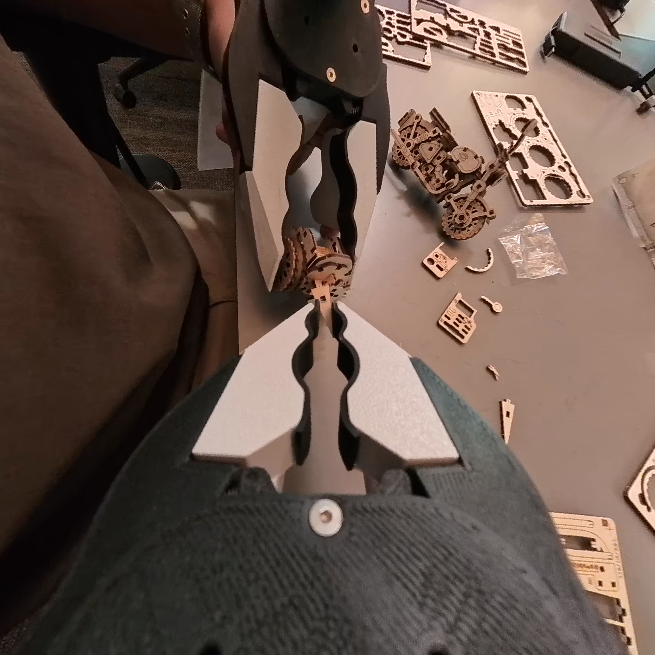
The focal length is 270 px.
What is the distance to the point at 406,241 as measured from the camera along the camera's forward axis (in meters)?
0.246

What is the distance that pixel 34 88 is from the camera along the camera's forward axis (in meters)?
0.153

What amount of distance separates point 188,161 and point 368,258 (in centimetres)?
118.0

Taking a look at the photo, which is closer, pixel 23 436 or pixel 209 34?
pixel 23 436

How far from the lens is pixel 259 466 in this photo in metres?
0.065

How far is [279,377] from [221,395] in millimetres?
17

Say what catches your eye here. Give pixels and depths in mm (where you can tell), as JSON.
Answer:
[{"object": "clear plastic bag", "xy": [531, 248]}, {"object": "sub-assembly", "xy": [311, 260], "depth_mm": 162}, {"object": "built wooden motorcycle", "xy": [446, 170], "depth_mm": 243}]

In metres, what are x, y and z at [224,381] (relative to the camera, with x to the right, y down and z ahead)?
(-0.032, 0.017, 0.084)

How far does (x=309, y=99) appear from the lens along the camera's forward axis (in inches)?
6.26

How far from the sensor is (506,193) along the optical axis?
0.287 m

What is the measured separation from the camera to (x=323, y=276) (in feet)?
0.552

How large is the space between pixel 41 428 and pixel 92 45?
31.9cm

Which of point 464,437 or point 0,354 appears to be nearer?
point 464,437

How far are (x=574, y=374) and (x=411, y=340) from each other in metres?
0.150

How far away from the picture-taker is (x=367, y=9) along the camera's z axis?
146 mm

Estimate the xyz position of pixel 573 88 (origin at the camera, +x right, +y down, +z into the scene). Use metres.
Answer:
(0.334, -0.324, 0.373)

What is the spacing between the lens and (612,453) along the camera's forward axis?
219 millimetres

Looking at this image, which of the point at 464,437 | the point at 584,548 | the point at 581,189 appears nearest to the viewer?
the point at 464,437
